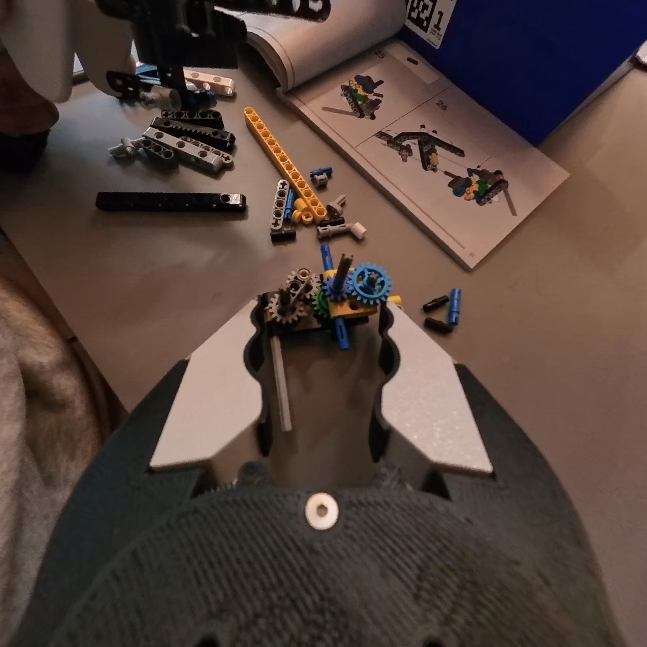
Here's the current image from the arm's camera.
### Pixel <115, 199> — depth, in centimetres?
I'd estimate 16.2 centimetres.

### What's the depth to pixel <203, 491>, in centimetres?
6.0 centimetres, roughly.

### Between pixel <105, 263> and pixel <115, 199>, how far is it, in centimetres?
My estimate is 3.9 centimetres.

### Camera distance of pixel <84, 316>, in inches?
The depth is 5.8 inches.

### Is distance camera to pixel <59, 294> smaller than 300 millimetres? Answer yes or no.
Yes

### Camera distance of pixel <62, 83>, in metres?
Depth: 0.116 metres.

